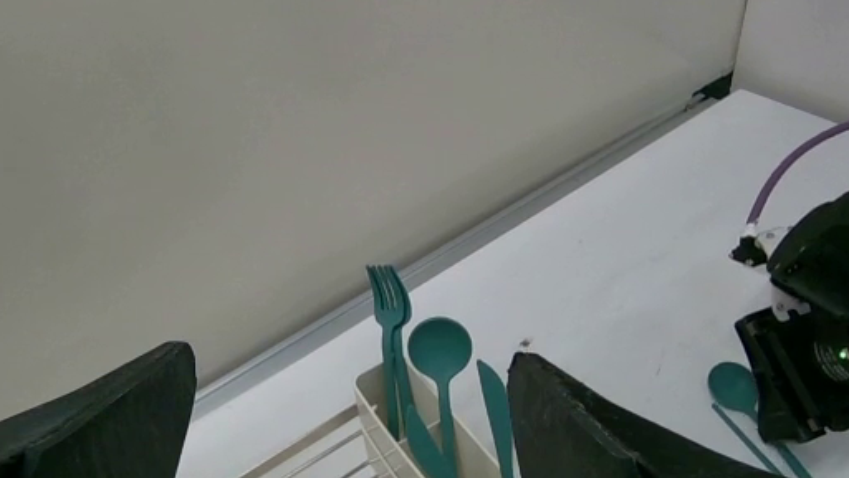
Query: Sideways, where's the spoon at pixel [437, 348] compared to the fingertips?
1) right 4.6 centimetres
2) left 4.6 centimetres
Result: 1
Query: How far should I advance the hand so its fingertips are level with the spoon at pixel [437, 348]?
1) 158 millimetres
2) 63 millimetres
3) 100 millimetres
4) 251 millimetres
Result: 1
